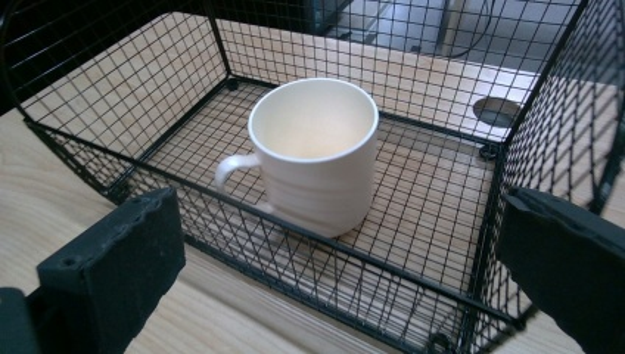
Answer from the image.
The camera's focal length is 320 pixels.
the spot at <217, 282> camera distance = 24.1 cm
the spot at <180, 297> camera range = 23.7 cm
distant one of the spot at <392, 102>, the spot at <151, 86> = the spot at <151, 86>
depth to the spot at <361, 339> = 20.8 cm
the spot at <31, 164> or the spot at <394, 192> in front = the spot at <394, 192>
